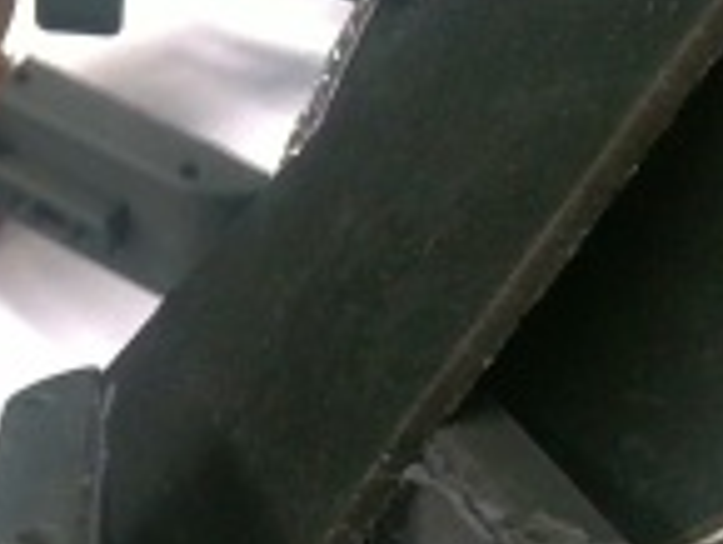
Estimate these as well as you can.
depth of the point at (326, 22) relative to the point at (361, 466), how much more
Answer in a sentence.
The point at (326, 22) sits 5.9 inches further back.
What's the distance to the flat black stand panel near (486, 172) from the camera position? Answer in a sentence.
I'd say 3.7 inches.
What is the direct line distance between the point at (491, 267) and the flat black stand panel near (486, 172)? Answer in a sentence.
That's roughly 0.4 inches.
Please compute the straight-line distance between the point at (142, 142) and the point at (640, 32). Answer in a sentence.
The distance is about 3.3 inches.
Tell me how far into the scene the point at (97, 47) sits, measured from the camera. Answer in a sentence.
It's 10.9 inches away.
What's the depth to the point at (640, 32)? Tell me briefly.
Roughly 3.6 inches from the viewpoint.
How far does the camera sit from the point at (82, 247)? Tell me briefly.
Somewhere near 6.2 inches.
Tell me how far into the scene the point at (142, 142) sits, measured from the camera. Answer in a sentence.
Its depth is about 6.2 inches.
